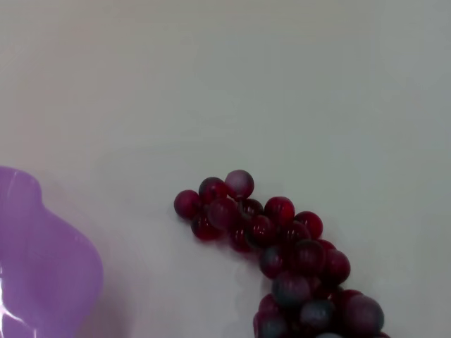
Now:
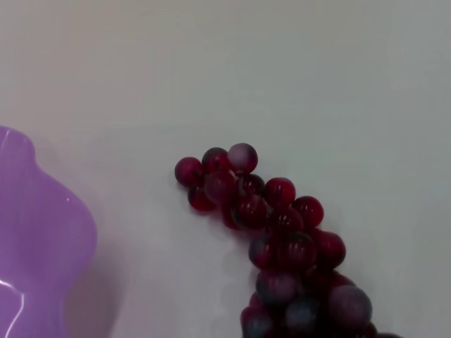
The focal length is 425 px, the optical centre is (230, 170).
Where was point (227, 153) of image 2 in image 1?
[223, 181]
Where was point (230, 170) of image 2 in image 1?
[228, 196]
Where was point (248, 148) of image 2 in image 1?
[245, 175]
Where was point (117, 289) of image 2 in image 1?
[123, 318]
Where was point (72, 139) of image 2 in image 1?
[75, 172]
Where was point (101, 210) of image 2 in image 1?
[105, 241]
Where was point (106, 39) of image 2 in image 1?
[106, 72]
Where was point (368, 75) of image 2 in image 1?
[359, 96]
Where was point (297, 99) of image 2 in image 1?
[291, 123]
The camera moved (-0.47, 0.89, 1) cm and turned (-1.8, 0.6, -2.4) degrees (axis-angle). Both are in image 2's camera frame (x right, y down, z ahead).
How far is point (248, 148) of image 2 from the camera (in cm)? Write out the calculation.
In image 1: (245, 175)
Lens distortion: small
Without the rotation = (245, 175) rotated by (1.8, -0.6, 2.4) degrees = (241, 162)
Disparity in y = 162 - 148 = 14 px
Pixels from centre = 162 - 170 = -8 px
Depth = (focal length * move down - pixels from centre * move ahead) / disparity = (425 * 0.89 - (-8) * 1) / 14 = (378.25 - (-8)) / 14 = 386.25 / 14 = 27.6 cm
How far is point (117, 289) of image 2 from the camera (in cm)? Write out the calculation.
In image 1: (123, 318)
Lens distortion: small
Without the rotation = (123, 318) rotated by (1.8, -0.6, 2.4) degrees = (114, 299)
Disparity in y = 299 - 289 = 10 px
Pixels from centre = 299 - 170 = 129 px
Depth = (focal length * move down - pixels from centre * move ahead) / disparity = (425 * 0.89 - 129 * 1) / 10 = (378.25 - 129) / 10 = 249.25 / 10 = 24.9 cm
